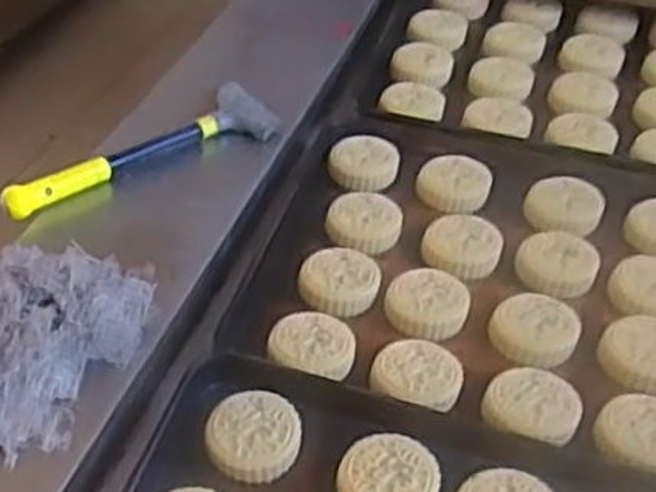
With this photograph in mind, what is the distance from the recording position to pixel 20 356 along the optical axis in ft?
2.291

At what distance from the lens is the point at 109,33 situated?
106.63 inches

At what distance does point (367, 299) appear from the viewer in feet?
2.851

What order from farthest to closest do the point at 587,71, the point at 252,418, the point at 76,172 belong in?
the point at 587,71 > the point at 76,172 > the point at 252,418

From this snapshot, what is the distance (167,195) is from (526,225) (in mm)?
359

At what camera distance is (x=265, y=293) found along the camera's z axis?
86.6 centimetres

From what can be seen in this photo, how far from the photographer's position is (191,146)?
1.002 m

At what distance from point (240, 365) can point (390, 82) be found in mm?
492

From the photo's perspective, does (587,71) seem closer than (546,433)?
No

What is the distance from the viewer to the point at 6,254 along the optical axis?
0.739 meters

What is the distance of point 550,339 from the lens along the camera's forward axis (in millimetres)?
834

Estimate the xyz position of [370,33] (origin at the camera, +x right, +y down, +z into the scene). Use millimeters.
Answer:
(49, -263, 1225)

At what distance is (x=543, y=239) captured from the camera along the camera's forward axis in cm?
92.8

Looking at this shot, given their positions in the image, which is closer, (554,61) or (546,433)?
(546,433)

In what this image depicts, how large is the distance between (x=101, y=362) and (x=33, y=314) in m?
0.067

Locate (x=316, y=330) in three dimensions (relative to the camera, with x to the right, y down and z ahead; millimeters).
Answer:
(-11, 72, 806)

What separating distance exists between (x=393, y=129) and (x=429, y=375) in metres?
0.380

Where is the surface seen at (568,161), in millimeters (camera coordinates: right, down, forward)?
(251, -87, 1068)

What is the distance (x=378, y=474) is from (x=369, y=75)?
0.597 meters

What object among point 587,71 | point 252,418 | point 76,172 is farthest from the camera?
point 587,71

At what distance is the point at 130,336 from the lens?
750 mm

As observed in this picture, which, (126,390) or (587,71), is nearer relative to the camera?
(126,390)

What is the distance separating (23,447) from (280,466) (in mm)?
192
